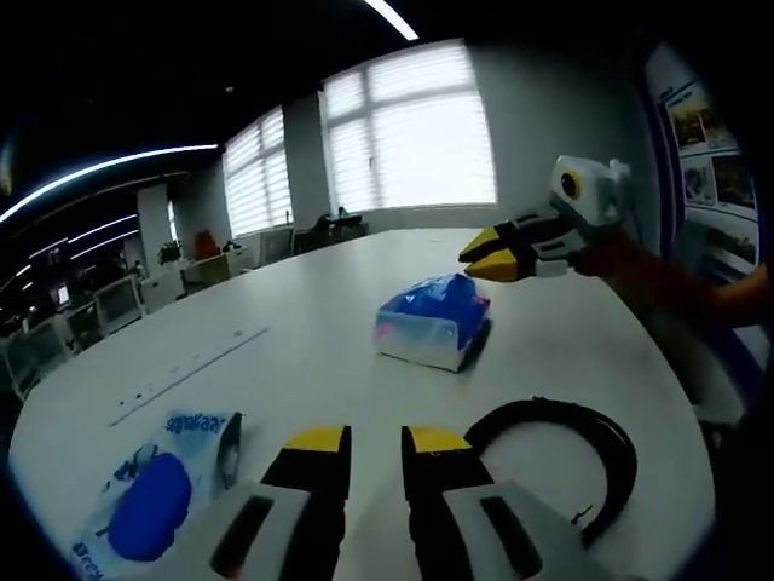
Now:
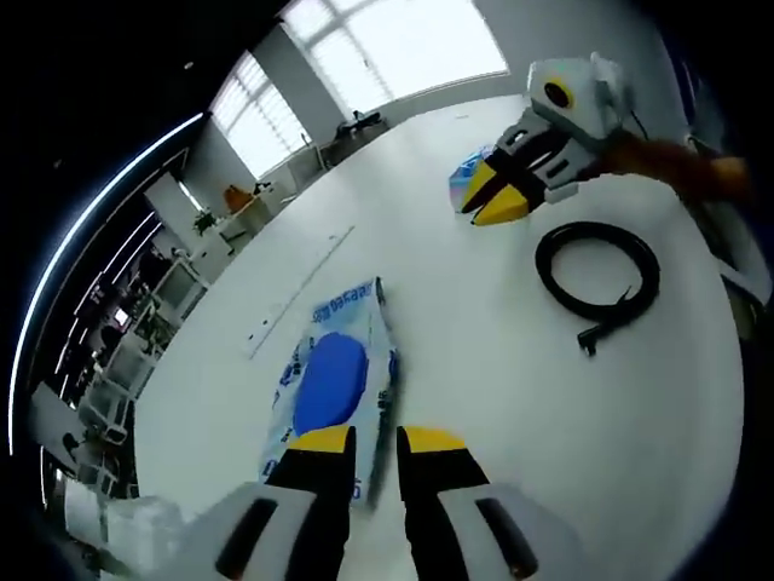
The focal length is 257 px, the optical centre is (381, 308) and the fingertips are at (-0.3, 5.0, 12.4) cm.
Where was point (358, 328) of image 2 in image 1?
[193, 467]
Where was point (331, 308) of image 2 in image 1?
[184, 424]
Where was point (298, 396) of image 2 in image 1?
[121, 502]
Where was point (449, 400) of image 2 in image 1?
out of view
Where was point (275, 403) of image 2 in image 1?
[104, 491]
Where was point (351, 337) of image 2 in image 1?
[186, 471]
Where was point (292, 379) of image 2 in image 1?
[125, 478]
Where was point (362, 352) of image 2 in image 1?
[182, 498]
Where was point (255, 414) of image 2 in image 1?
[87, 487]
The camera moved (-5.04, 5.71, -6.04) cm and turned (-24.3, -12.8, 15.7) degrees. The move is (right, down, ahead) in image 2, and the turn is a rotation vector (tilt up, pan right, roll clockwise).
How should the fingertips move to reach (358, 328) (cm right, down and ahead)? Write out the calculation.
Same point in image 1: (193, 467)
Lens distortion: too large to triangulate
Depth ≈ 24.4 cm
Right of the camera = (x − centre x) × depth ÷ focal length = (358 − 381) × 24.4 ÷ 257 = -2.2 cm
Down from the camera = (y − centre y) × depth ÷ focal length = (328 − 308) × 24.4 ÷ 257 = 1.9 cm
From the fingertips = (right, down, depth) − fingertips = (-2.2, 1.9, 24.4) − (-0.3, 5.0, 12.4) = (-1.9, -3.1, 12.0) cm
Between the fingers? no
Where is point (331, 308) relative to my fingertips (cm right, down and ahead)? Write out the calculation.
Same point in image 1: (184, 424)
Lens distortion: too large to triangulate
Depth ≈ 28.0 cm
Right of the camera = (x − centre x) × depth ÷ focal length = (331 − 381) × 28.0 ÷ 257 = -5.4 cm
Down from the camera = (y − centre y) × depth ÷ focal length = (308 − 308) × 28.0 ÷ 257 = 0.0 cm
From the fingertips = (right, down, depth) − fingertips = (-5.4, 0.0, 28.0) − (-0.3, 5.0, 12.4) = (-5.1, -5.0, 15.6) cm
Between the fingers? no
